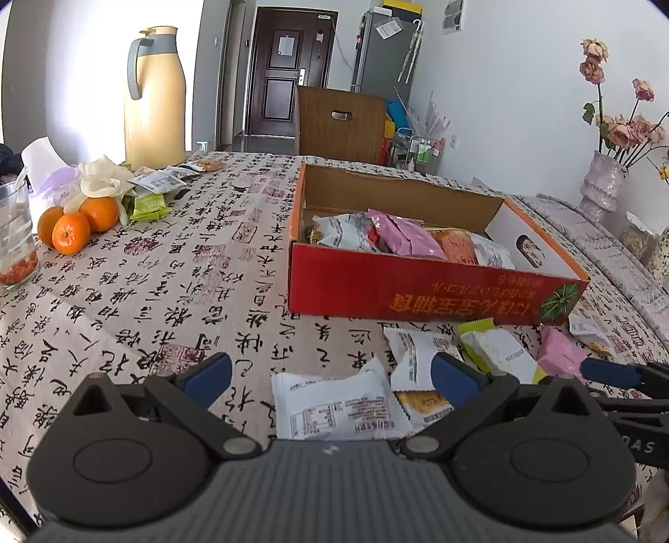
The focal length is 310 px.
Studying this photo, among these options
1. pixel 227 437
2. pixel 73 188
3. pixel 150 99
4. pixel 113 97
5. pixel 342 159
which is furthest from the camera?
pixel 113 97

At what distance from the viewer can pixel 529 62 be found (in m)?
0.986

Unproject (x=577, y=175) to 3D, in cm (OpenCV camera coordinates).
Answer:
(90.4, -38.0, 84.1)

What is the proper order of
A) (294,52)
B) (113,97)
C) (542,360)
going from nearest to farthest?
(542,360) → (113,97) → (294,52)

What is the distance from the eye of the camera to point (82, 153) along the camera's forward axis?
7.225 ft

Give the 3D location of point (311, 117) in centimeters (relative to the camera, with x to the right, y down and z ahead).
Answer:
(-8.0, -62.6, 110.6)

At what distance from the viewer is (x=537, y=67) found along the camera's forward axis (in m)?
0.941

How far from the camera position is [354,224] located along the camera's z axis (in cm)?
30.4

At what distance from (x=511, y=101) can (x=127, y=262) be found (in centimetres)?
168.4

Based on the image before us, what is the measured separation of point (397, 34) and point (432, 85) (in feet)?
2.613

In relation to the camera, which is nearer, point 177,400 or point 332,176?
point 177,400

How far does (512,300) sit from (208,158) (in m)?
0.655

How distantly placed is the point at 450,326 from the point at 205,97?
123.85 inches

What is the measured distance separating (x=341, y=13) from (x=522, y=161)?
4.002 m

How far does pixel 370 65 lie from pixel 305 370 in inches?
123.91

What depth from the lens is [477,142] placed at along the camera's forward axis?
5.096 ft

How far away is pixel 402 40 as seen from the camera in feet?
7.625

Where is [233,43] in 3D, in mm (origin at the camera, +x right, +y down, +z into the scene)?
(-1229, -2921, 2925)

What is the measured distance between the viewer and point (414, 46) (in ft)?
7.733

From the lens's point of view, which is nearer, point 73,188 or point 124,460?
point 124,460

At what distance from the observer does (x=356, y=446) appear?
58 mm

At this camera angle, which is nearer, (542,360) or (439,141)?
(542,360)

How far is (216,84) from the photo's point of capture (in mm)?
2682
